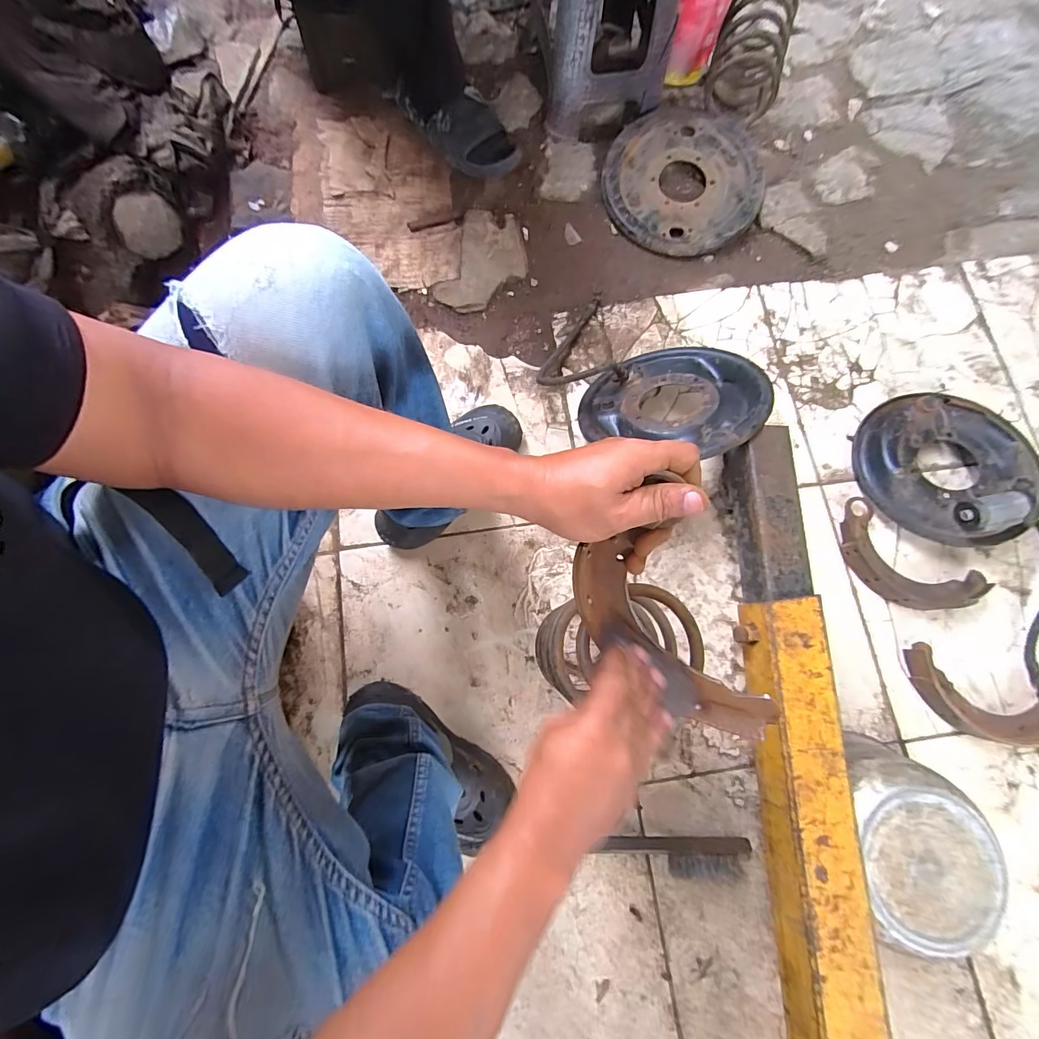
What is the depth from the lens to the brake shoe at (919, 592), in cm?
69.7
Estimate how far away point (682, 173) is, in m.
0.84
